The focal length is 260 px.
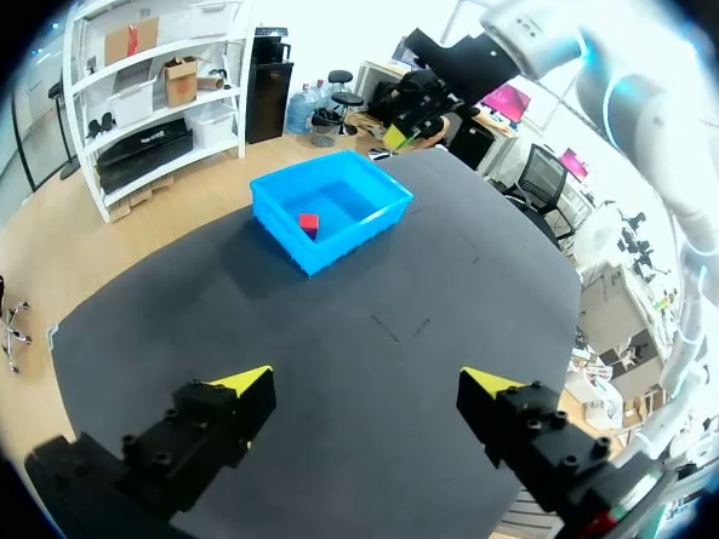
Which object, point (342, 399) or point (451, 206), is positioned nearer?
point (342, 399)

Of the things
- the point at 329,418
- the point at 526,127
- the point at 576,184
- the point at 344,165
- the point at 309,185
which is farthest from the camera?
the point at 526,127

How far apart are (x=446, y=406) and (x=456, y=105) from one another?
1.222 feet

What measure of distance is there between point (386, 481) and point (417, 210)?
49.6 cm

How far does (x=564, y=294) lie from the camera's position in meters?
0.534

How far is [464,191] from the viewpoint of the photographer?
2.146 feet

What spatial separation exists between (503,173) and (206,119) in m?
3.051

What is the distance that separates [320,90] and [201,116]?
1.104m

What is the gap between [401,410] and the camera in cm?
28.3

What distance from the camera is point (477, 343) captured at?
0.371m

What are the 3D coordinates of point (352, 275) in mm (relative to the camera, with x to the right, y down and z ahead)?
(-11, 9, 385)

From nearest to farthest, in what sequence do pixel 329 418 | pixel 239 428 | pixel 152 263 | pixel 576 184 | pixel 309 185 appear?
pixel 239 428, pixel 329 418, pixel 152 263, pixel 309 185, pixel 576 184

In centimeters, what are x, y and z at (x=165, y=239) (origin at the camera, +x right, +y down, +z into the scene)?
(-107.3, -17.7, 110.7)

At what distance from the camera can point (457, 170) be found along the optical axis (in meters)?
0.732

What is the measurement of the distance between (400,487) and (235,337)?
0.275 metres

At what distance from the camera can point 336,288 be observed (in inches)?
14.32

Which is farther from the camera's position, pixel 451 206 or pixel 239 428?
pixel 451 206

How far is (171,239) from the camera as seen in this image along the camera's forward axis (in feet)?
3.663

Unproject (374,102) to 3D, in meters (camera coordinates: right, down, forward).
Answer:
(0.153, -1.912, 2.460)

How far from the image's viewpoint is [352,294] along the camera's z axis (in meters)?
0.365

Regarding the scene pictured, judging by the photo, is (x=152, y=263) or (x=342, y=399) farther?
(x=152, y=263)

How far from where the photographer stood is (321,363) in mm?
294

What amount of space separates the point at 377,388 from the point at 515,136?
2.697 meters
